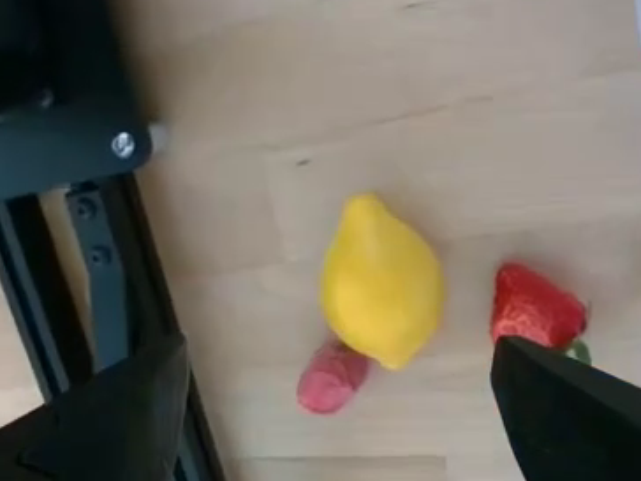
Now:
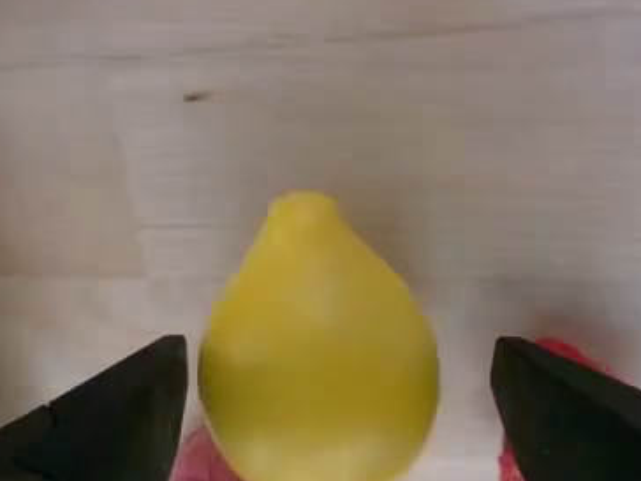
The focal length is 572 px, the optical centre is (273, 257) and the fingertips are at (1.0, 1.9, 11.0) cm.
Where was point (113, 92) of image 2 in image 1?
[263, 164]
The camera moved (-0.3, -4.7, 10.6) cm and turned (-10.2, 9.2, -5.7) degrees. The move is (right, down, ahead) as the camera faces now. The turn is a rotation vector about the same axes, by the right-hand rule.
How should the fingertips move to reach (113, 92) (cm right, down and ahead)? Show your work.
Match in image 1: (263, 164)
Lens distortion: small
With the camera's turn undone = (263, 164) rotated by (10.2, -9.2, 5.7) degrees = (183, 48)
Parallax in x = 183 - 113 = 70 px
Pixels from centre = 183 - 273 = -90 px
Depth = (focal length × move right - pixels from centre × move ahead) / parallax = (572 × (-0.3) - (-90) × 10.6) / 70 = (-171.6 - (-954)) / 70 = 782.4 / 70 = 11.2 cm
Right of the camera = (x - centre x) × depth / focal length = (113 - 273) × 11.2 / 572 = -3.1 cm
Down from the camera = (y - centre y) × depth / focal length = (92 - 257) × 11.2 / 572 = -3.2 cm
From the fingertips = (right, down, depth) - fingertips = (-3.1, -3.2, 11.2) - (1.0, 1.9, 11.0) = (-4.1, -5.1, 0.2) cm
Would closing now pinch that exact spot? no
